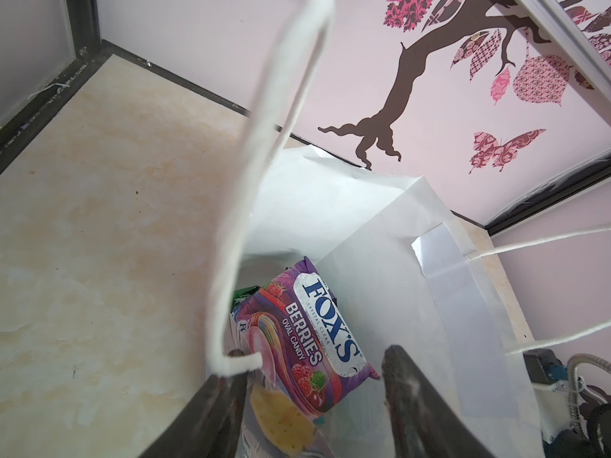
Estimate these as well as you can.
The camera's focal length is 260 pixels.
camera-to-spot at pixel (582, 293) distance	0.663 m
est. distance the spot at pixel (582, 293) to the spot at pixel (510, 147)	0.410 m
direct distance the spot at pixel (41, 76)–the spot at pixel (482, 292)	0.654 m
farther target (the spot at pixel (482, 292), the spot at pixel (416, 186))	the spot at pixel (416, 186)
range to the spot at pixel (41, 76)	0.411 m
